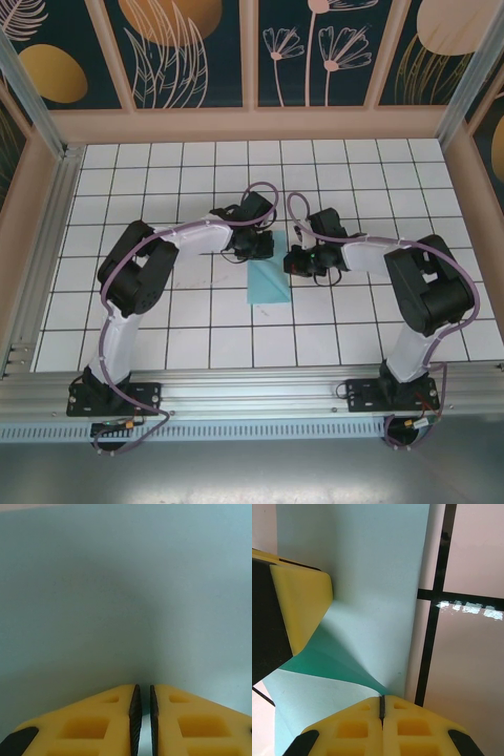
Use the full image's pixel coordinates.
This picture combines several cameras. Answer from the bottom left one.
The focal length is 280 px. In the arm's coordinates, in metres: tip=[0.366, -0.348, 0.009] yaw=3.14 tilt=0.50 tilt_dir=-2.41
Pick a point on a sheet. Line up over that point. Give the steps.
Sheet: at (106, 586)
Spot straight below the gripper: (144, 697)
Gap right in the image ~ -0.013 m
Gap up in the image ~ 0.038 m
Image right, in the arm's axes = (cos(yaw), sin(yaw)) = (cos(3.14), sin(3.14)) = (-1.000, 0.002)
Image up, in the arm's axes = (-sin(yaw), cos(yaw)) = (-0.002, -1.000)
Move = gap right * image right + gap up * image up = -0.013 * (-1.000, 0.002) + 0.038 * (-0.002, -1.000) = (0.013, -0.038) m
New position = tip + move = (0.366, -0.348) + (0.013, -0.038) = (0.379, -0.386) m
Distance to move = sqrt(0.013**2 + (-0.038)**2) = 0.040 m
Lined up already (within 0.02 m)? 0.040 >= 0.02, so no
